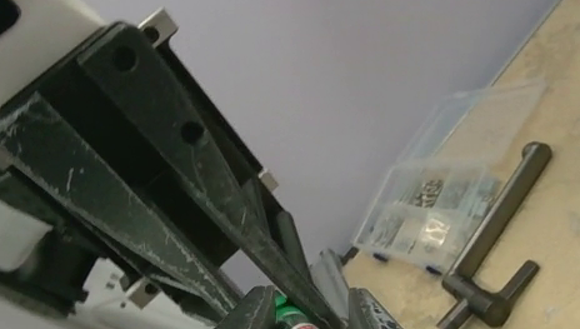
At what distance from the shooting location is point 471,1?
790mm

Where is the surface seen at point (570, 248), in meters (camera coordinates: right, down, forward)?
(0.268, 0.080, 0.499)

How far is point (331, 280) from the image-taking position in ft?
2.716

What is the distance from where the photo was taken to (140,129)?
18.2cm

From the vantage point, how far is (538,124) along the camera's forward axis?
24.89 inches

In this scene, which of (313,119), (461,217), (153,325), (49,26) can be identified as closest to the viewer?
(49,26)

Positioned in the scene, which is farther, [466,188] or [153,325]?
[153,325]

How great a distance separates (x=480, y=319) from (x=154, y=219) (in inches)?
17.16

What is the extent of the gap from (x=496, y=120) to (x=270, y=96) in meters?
0.312

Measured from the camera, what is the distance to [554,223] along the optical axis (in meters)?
0.532

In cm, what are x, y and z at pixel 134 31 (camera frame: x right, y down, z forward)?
(-5.1, -4.3, 18.4)

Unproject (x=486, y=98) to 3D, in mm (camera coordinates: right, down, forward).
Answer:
(275, -92, 750)

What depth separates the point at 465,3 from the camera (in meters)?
0.787

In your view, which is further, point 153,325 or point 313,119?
point 153,325

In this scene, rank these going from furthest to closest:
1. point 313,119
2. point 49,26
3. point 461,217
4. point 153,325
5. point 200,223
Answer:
1. point 153,325
2. point 313,119
3. point 461,217
4. point 200,223
5. point 49,26

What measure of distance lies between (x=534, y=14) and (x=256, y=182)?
0.732 m

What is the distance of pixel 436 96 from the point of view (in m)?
0.831

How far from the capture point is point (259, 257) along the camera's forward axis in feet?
0.562

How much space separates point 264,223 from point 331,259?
683 mm

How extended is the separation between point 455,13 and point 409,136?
0.631 ft

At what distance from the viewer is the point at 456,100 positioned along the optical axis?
803 millimetres

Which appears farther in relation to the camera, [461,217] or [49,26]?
[461,217]

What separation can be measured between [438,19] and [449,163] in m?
0.226
